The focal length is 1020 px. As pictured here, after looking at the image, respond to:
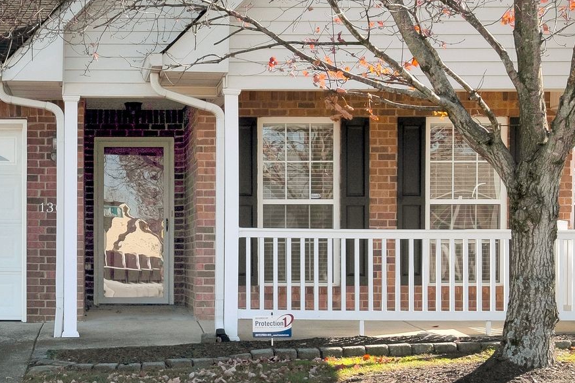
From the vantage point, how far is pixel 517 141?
41.1 feet

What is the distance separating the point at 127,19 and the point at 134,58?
0.43 meters

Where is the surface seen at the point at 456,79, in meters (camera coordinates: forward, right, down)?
(8.69, 1.37, -0.93)

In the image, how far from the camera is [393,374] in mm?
8521

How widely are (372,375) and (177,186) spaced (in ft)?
17.2

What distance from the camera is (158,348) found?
9.67 metres

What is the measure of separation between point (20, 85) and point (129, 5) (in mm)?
2814

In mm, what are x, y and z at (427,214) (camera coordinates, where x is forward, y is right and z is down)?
(12247, 1598, 262)

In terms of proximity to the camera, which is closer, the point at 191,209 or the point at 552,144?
the point at 552,144

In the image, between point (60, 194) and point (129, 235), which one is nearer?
point (60, 194)

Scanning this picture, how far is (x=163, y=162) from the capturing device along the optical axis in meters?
13.2

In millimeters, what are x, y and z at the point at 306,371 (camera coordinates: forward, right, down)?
(8876, 149, 1520)

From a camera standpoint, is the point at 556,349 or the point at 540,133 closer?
the point at 540,133

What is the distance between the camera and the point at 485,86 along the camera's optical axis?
10542mm

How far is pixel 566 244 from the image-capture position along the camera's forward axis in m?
11.2

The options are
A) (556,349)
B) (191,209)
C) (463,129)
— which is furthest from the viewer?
(191,209)

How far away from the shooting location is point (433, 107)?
906 cm

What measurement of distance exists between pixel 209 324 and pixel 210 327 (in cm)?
20

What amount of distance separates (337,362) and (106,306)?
4496 mm

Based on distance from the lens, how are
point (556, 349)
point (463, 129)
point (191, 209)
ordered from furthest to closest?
1. point (191, 209)
2. point (556, 349)
3. point (463, 129)

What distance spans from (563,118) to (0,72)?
516cm

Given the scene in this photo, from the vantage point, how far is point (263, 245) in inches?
413

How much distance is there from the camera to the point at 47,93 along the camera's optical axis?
10631 millimetres
